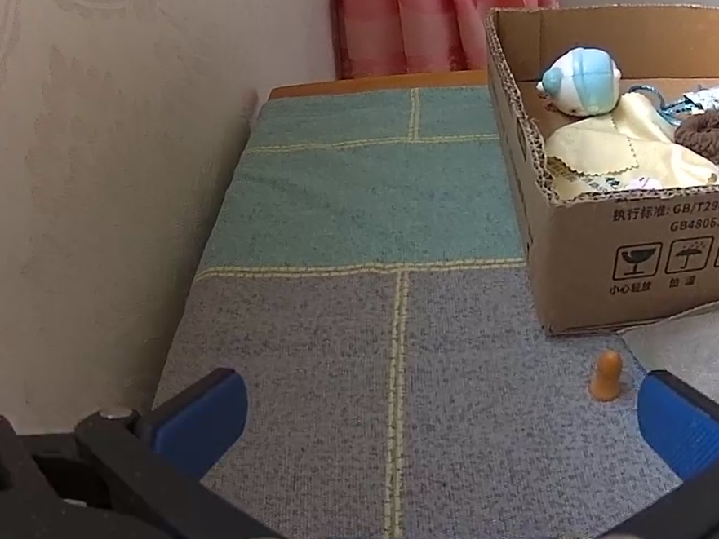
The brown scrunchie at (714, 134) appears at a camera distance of 32.8 centimeters.
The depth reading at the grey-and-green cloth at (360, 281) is 30.9 centimeters.
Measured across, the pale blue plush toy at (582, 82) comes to 4.8 centimeters.
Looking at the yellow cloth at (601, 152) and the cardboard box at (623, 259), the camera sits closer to the cardboard box.
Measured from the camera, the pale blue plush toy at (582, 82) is 37.2 centimeters away.
